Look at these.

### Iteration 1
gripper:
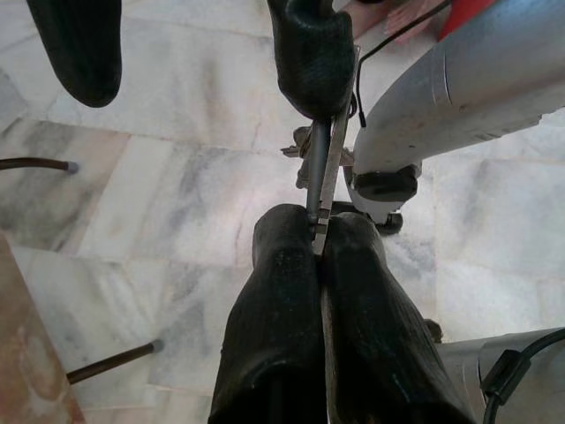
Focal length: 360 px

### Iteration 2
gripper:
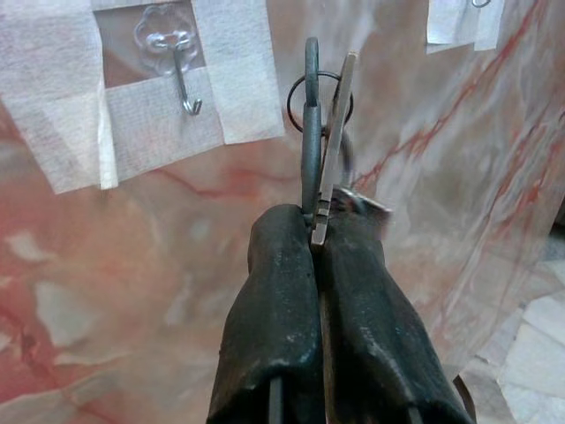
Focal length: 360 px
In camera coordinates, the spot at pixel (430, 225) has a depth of 331 millimeters.
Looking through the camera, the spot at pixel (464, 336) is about 575 millimeters away.
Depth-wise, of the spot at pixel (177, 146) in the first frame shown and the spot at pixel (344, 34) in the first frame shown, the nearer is the spot at pixel (344, 34) in the first frame shown.
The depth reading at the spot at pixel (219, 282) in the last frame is 193 millimeters.
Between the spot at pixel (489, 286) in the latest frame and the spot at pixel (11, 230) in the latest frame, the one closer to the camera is the spot at pixel (11, 230) in the latest frame.
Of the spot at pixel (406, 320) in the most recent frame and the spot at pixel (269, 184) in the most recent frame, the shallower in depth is the spot at pixel (406, 320) in the most recent frame.
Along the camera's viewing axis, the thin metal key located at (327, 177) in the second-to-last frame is 90 millimeters out.
